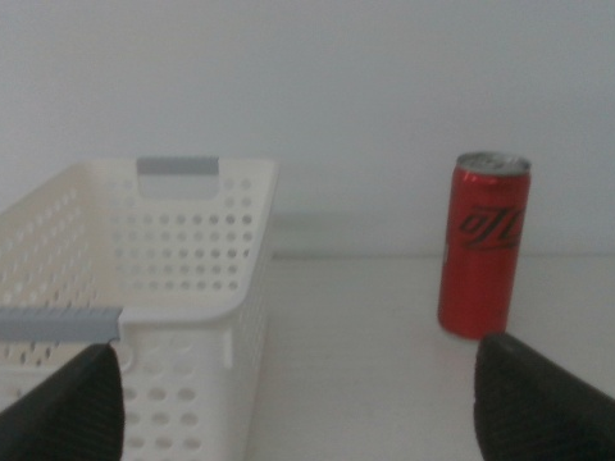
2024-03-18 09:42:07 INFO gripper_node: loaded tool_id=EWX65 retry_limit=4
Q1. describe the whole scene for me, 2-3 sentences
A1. A white perforated plastic basket with grey handles sits on the left of a pale surface, and a slim red can stands upright on the right. A plain light wall is behind them. Two dark, blurry gripper fingers reach in from the bottom of the frame.

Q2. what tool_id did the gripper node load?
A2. The gripper node loaded tool_id EWX65.

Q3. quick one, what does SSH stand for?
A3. Secure Shell

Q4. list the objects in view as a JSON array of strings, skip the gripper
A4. ["white plastic basket with grey handles", "red drink can", "white table surface"]

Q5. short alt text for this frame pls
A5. Red can and white basket on a pale table

Q6. Say the depth of the cola can at (486, 246).
A6. 446 millimetres

Q7. I need to know which of the point at (523, 311) and the point at (204, 356) is farther from the camera.
A7. The point at (523, 311)

